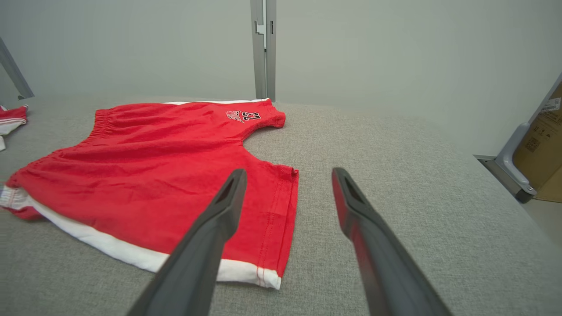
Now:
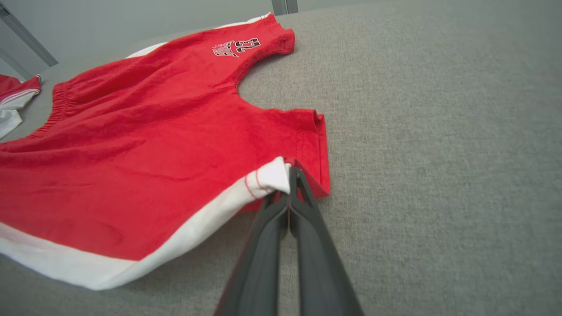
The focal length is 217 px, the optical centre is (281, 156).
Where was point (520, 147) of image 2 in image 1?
[417, 222]
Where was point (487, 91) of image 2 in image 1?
[399, 183]
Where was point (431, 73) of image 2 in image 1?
[366, 167]
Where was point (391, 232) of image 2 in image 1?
[338, 273]
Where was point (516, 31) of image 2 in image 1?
[421, 144]
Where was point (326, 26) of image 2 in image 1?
[299, 121]
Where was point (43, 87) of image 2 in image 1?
[30, 117]
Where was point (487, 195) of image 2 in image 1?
hidden
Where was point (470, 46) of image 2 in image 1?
[392, 151]
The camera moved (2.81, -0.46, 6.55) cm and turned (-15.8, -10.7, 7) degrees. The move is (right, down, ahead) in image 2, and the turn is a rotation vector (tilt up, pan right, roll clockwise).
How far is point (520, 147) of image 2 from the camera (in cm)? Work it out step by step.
In image 1: (417, 222)
Lens distortion: too large to triangulate
Depth ~ 13.8 cm
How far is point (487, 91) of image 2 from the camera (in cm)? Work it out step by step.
In image 1: (399, 183)
Lens distortion: too large to triangulate
Depth ~ 16.9 cm
